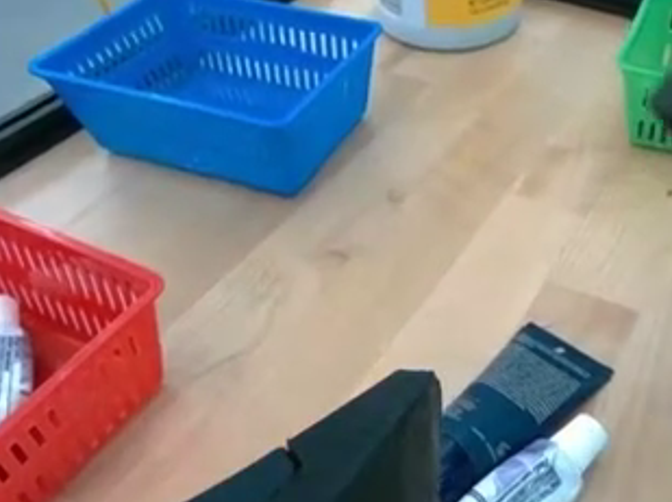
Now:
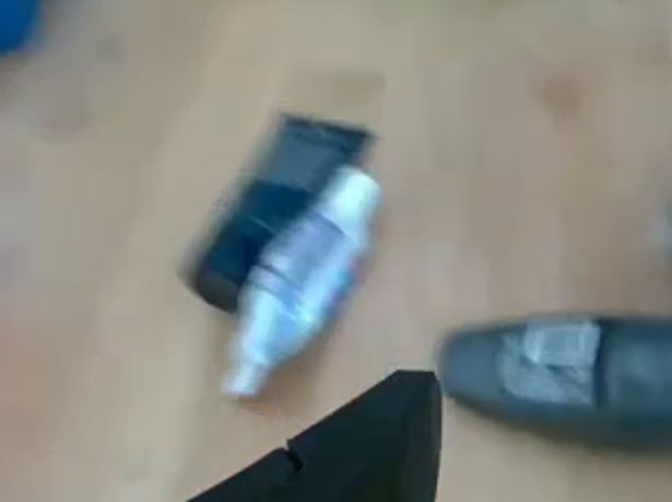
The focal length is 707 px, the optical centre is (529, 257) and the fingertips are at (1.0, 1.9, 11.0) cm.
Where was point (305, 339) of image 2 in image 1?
out of view
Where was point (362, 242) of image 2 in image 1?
[570, 489]
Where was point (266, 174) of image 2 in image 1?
[496, 381]
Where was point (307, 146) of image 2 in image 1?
[542, 364]
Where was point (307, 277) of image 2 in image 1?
out of view
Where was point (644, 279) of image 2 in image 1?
out of view
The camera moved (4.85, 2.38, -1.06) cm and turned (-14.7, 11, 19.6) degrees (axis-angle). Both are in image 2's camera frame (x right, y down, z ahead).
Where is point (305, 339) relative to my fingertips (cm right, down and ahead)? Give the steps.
Same point in image 1: out of view, so can't triangulate
Depth by eye ≈ 26.2 cm
Right of the camera = (x - centre x) * depth / focal length = (305 - 529) * 26.2 / 707 = -8.3 cm
Down from the camera = (y - centre y) * depth / focal length = (339 - 257) * 26.2 / 707 = 3.0 cm
Offset = (right, down, depth) - fingertips = (-8.3, 3.0, 26.2) - (1.0, 1.9, 11.0) = (-9.3, 1.1, 15.2) cm
Would the fingertips close on that exact spot? no
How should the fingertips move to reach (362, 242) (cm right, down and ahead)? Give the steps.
Same point in image 1: (570, 489)
Lens distortion: small
Corrected for the turn = (570, 489) rotated by (14.7, -11, -19.6) degrees = (479, 300)
Disparity in x = 479 - 362 = 117 px
Pixels from centre = 479 - 529 = -50 px
Depth = (focal length * move right - pixels from centre * move ahead) / disparity = (707 * 4.85 - (-50) * (-1.06)) / 117 = (3428.95 - 53) / 117 = 3375.95 / 117 = 28.9 cm
Right of the camera = (x - centre x) * depth / focal length = (362 - 529) * 28.9 / 707 = -6.8 cm
Down from the camera = (y - centre y) * depth / focal length = (242 - 257) * 28.9 / 707 = -0.6 cm
Offset = (right, down, depth) - fingertips = (-6.8, -0.6, 28.9) - (1.0, 1.9, 11.0) = (-7.8, -2.5, 17.9) cm
Would the fingertips close on that exact spot? no
